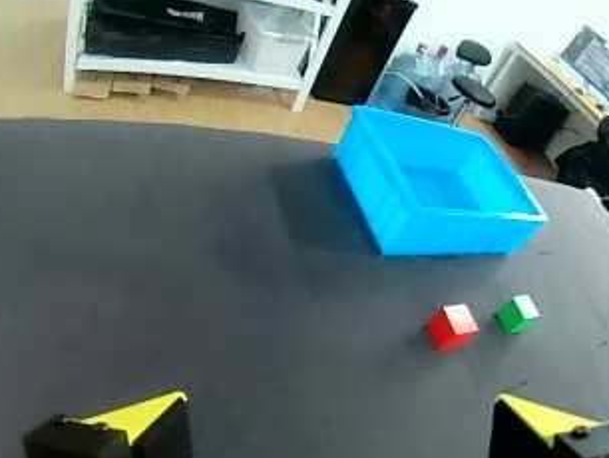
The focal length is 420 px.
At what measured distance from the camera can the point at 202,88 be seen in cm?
186.3

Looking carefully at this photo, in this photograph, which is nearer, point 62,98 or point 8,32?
point 62,98

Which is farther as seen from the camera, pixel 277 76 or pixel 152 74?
pixel 277 76

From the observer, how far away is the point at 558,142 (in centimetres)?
280.8

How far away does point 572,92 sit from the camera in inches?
84.03

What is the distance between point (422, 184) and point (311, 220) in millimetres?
188

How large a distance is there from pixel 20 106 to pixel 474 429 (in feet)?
5.98

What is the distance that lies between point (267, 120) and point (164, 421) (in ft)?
6.09

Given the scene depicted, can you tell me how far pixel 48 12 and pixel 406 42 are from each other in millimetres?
2189

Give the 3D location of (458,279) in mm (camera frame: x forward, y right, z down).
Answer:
(428, 166, 54)

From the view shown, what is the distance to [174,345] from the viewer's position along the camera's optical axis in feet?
0.88

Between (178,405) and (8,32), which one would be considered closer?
(178,405)

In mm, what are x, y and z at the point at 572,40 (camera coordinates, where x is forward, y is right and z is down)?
(2364, 1899, -1405)

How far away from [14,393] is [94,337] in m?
0.07

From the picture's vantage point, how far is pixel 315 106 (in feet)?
6.89

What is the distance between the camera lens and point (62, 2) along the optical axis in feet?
6.87

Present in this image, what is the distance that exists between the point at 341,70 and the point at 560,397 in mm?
1991

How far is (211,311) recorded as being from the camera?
301 mm

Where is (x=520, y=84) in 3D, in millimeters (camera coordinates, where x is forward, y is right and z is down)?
(2667, 1564, -1088)

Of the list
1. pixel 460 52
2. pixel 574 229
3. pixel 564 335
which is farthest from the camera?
pixel 460 52

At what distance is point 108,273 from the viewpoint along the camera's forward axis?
284mm

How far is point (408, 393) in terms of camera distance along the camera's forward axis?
0.31 metres

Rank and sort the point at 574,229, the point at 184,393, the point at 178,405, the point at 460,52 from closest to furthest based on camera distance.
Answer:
the point at 178,405 → the point at 184,393 → the point at 574,229 → the point at 460,52
